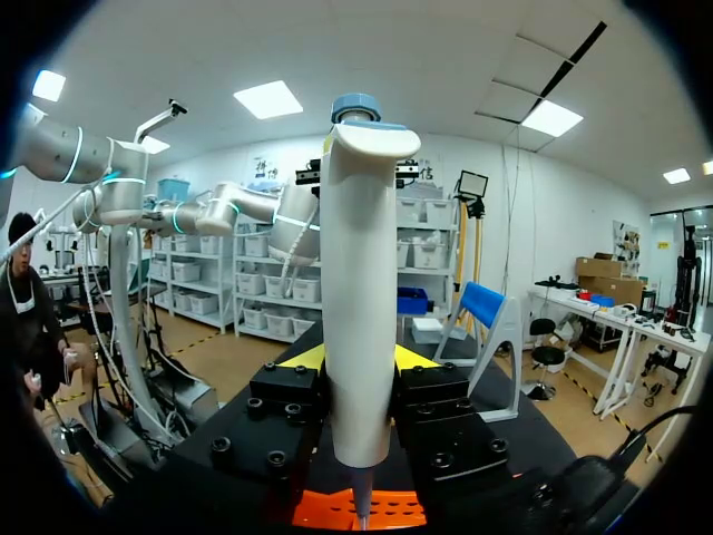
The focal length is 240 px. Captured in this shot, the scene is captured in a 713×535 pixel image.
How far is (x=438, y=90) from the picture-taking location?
1702 mm

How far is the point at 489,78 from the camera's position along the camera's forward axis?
132.8 centimetres

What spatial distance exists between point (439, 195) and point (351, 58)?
1.787m

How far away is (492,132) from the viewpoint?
2.226 m

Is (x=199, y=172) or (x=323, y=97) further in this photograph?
(x=199, y=172)

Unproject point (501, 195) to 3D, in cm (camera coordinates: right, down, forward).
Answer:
(174.9, -79.9, 247.4)

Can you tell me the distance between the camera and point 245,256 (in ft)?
7.863

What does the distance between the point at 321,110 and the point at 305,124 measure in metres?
0.387

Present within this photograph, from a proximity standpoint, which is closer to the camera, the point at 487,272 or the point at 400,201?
the point at 400,201

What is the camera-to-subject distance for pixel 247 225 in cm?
274.7

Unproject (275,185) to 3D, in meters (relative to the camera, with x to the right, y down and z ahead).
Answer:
(-1.129, -0.981, 2.860)

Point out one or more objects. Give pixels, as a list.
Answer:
- white pipette (357, 279)

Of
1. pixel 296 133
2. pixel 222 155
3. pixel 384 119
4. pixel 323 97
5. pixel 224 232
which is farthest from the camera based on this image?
pixel 222 155

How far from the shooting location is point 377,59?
1.364m

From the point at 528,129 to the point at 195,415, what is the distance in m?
3.817

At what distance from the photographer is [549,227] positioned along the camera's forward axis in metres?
2.386

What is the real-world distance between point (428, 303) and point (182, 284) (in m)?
3.126

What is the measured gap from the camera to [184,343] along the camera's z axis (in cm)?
191.6
